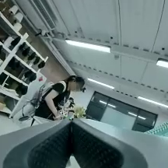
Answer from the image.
Give me the range from the camera to the surface at (x=68, y=29). Reply in plain English. From the viewpoint of this photo, the surface at (x=68, y=29) is 3.09 m away.
2 m — is the surface at (x=48, y=52) closer than that to the camera? no
What's the distance from my viewpoint to the surface at (x=106, y=74)? Reply in plain English. Along the camera's viewing axis, the surface at (x=106, y=74) is 4.86 m out.
If I'm looking through this camera, how far away is the surface at (x=33, y=25)? Reply in plain English. The distance between the lens and the surface at (x=33, y=25) is 2.96 m.
is the surface at (x=18, y=87) behind the surface at (x=161, y=58) depth-wise yes
Depth of the surface at (x=138, y=41) from the viewer? Reply in plain English. The estimated depth of the surface at (x=138, y=41) from the camera is 2.43 m.
